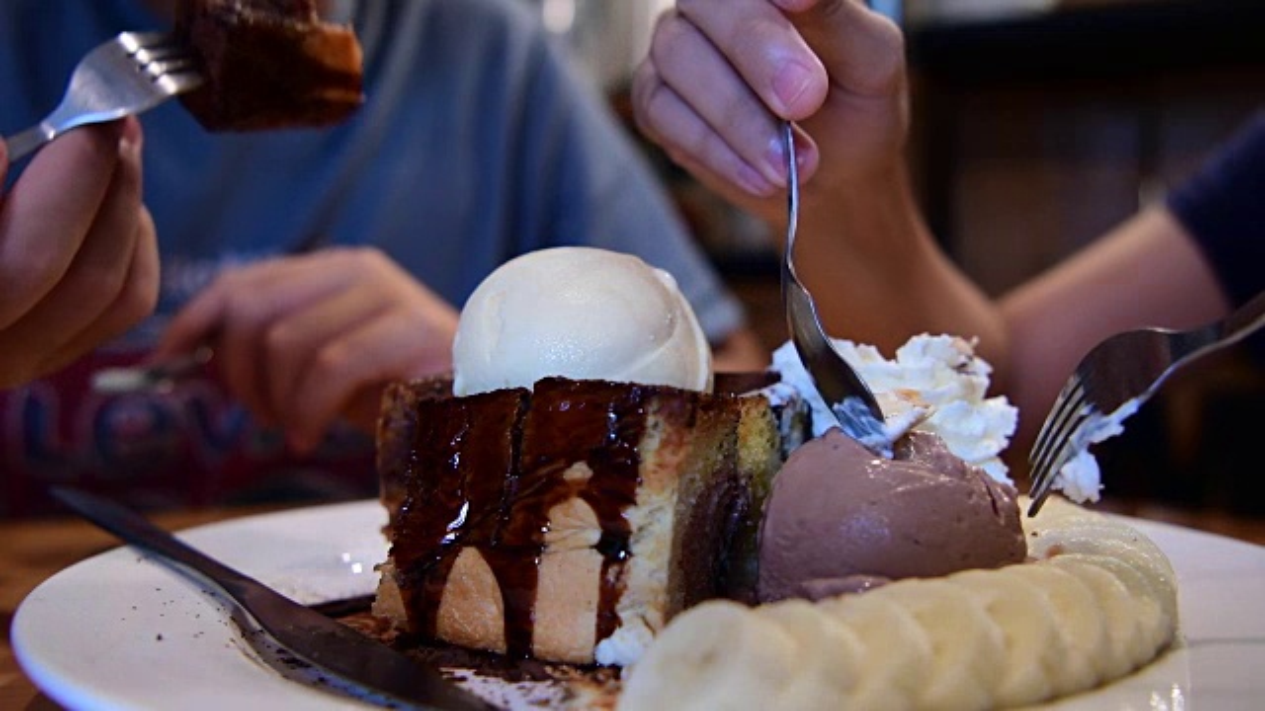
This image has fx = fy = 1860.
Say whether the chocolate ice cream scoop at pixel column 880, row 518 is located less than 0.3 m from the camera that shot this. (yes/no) No.
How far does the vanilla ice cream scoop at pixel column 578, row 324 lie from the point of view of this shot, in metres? Depth: 0.488 m.
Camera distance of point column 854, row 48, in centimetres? Looks like 54.8 cm.
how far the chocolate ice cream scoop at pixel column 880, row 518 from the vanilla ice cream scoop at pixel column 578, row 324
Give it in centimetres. My estimate is 9.6 cm.
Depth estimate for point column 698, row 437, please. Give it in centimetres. Point column 698, row 437 sits about 46.7 cm away.
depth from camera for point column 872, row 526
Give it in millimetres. Roughly 449 mm from the viewpoint.
